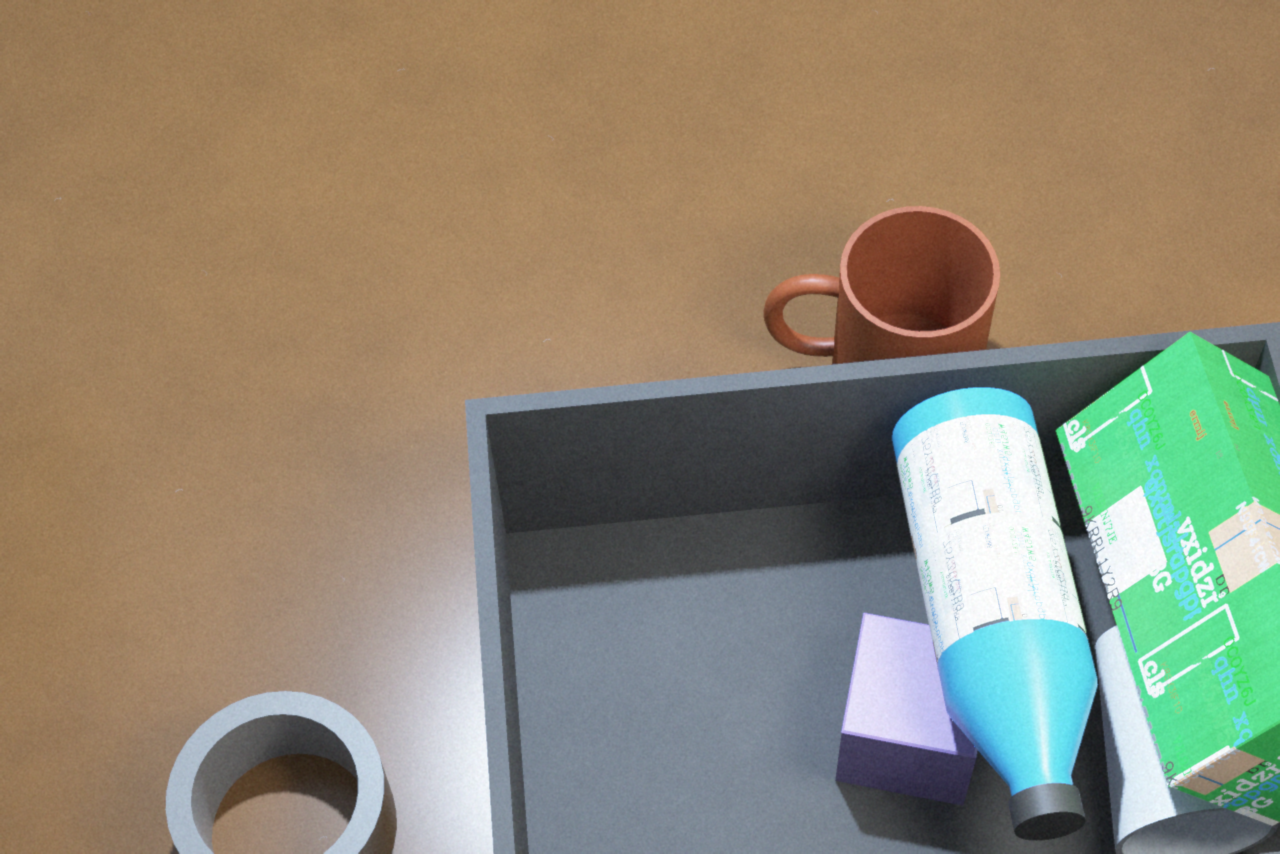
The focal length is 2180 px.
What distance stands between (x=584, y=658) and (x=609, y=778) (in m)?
0.06

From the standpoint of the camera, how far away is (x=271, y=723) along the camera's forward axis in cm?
101.1

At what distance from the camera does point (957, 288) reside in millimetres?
1118

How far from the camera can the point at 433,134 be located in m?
1.23

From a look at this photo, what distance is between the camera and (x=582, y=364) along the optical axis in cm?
115.2

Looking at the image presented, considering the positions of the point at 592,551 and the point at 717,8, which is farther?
the point at 717,8

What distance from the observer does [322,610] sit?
42.63 inches

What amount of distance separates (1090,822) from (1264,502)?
0.18m

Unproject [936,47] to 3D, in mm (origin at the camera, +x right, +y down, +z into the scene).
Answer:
(171, -219, 1255)

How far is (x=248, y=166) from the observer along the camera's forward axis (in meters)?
1.23

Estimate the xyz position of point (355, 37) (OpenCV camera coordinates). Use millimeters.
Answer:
(-166, -228, 1272)

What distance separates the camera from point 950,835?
39.80 inches

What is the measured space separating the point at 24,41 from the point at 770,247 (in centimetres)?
46.0

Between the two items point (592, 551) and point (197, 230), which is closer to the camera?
point (592, 551)

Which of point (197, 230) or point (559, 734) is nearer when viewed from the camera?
point (559, 734)

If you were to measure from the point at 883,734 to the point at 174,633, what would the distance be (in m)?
0.36

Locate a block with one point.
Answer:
(901,718)

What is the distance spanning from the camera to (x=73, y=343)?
3.832 feet

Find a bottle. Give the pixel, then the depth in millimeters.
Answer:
[999,596], 933 millimeters
